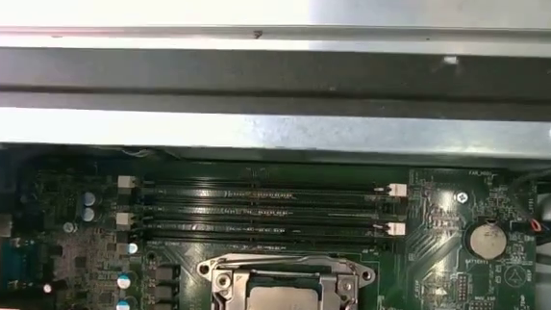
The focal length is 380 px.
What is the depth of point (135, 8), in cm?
24.7
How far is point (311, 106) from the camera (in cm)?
7.2
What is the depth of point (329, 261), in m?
0.22
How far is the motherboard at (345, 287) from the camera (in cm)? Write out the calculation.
Physical size ≈ 30.5 cm
Endpoints: (4, 284), (533, 290)
Apparent size = √((533 - 4)² + (290 - 284)²) = 529 px
Distance = focal length · physical size / apparent size = 380 · 30.5 / 529 = 21.9 cm
